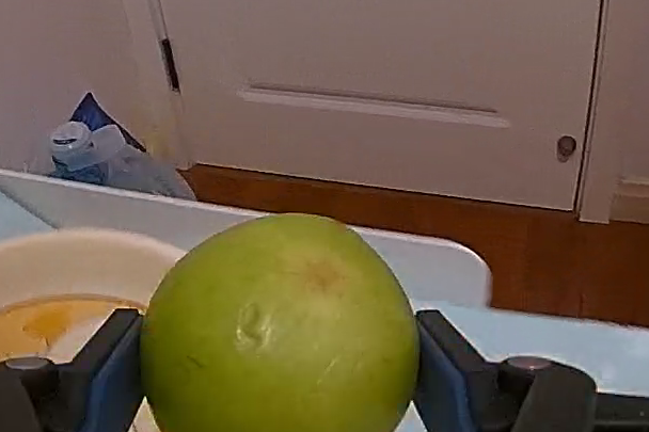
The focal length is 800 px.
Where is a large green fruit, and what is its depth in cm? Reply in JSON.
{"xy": [281, 346], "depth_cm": 11.2}
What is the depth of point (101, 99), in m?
1.411
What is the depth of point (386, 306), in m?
0.120
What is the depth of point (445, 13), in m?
1.247
